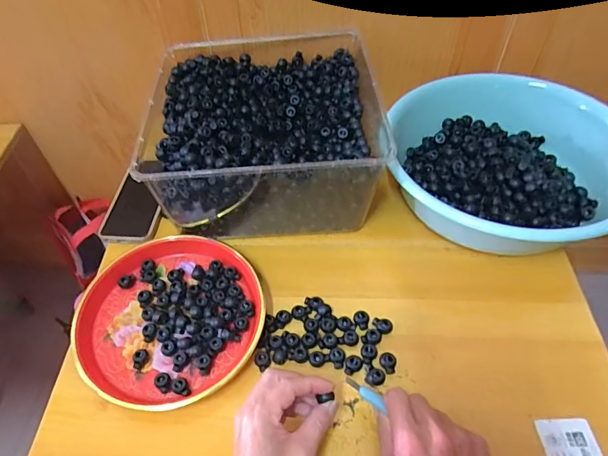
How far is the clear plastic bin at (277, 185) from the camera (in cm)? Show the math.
Endpoints: (137, 140), (391, 140)
Physical size ≈ 36.4 cm
Apparent size = 391 − 137 = 254 px
Focal length ≈ 440 px
Depth = focal length × physical size / apparent size = 440 × 36.4 / 254 = 63.1 cm
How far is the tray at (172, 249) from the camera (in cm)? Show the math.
Endpoints: (73, 323), (263, 323)
Physical size ≈ 23.0 cm
Apparent size = 263 − 73 = 190 px
Depth = focal length × physical size / apparent size = 440 × 23.0 / 190 = 53.3 cm
